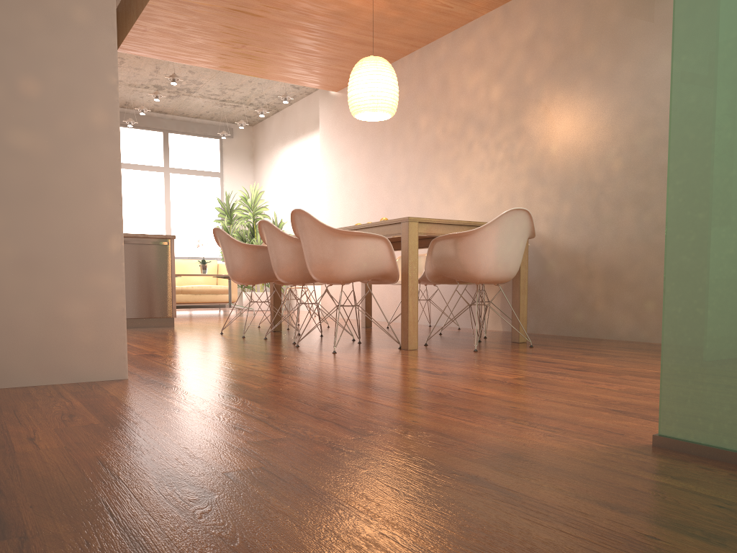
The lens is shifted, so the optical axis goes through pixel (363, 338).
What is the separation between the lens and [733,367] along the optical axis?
54.7 inches

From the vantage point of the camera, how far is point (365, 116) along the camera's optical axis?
5.30 metres

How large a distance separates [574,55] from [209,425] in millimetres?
4377

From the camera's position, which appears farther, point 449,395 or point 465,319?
point 465,319

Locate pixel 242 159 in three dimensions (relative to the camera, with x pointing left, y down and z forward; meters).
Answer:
(2.27, -3.33, 11.85)

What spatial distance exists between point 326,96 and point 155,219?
4471 millimetres

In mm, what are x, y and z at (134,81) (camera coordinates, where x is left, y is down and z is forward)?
(3365, -3760, 9315)

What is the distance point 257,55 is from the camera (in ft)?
21.7

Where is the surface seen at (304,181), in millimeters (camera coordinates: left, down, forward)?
(963, -2523, 10252)

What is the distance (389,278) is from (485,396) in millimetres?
1860

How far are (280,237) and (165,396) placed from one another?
7.60 ft

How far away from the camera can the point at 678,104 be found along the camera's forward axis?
147cm

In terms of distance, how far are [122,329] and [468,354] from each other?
1.90 m

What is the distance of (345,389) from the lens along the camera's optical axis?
7.89 feet

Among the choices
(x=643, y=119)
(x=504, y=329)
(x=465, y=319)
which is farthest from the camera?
(x=465, y=319)

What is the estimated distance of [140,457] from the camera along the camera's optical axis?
1453 millimetres

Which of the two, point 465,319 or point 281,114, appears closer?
point 465,319

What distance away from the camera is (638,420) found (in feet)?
6.04

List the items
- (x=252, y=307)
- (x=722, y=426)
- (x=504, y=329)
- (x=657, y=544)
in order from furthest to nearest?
1. (x=252, y=307)
2. (x=504, y=329)
3. (x=722, y=426)
4. (x=657, y=544)

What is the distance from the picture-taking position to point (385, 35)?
6095 mm

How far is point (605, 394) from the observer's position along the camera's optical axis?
2298 millimetres

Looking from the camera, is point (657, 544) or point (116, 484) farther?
point (116, 484)

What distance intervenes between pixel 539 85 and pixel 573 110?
0.45m
